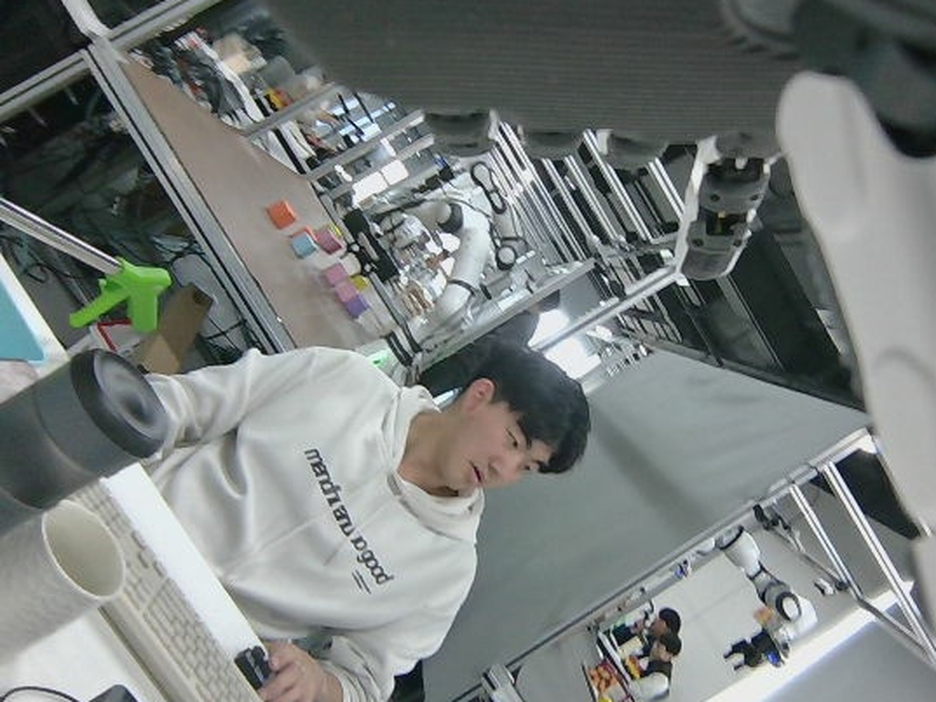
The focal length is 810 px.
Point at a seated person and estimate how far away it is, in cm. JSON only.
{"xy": [349, 523], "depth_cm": 127.4}
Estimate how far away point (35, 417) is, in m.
0.459
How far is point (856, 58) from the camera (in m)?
0.075
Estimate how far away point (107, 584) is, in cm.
61.5
